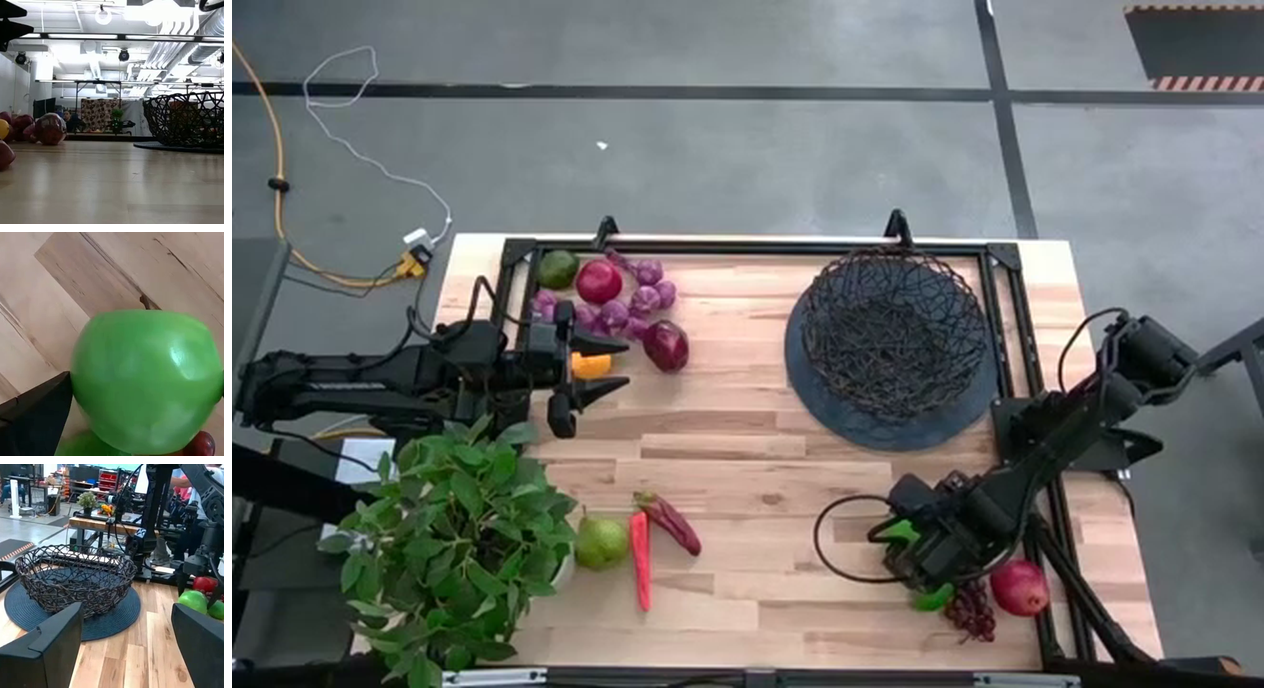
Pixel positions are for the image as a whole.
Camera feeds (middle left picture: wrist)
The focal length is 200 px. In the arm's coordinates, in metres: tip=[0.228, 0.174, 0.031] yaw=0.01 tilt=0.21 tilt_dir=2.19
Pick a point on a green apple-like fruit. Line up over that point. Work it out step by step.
Green apple-like fruit: at (147, 378)
Going straight down, the gripper lands at: (147, 377)
Error right in the image ≈ 0.001 m
Error up in the image ≈ 0.011 m
Image right, in the arm's axes = (cos(yaw), sin(yaw)) = (cos(0.01), sin(0.01)) = (1.000, 0.010)
Image up, in the arm's axes = (-sin(yaw), cos(yaw)) = (-0.010, 1.000)
Move = error right * image right + error up * image up = 0.001 * (1.000, 0.010) + 0.011 * (-0.010, 1.000) = (0.001, 0.011) m
New position = tip + move = (0.228, 0.174) + (0.001, 0.011) = (0.229, 0.185) m
Length of the move = sqrt(0.001^2 + 0.011^2) = 0.011 m
Lined up to begin with (within 0.02 m)? 0.011 < 0.02, so yes
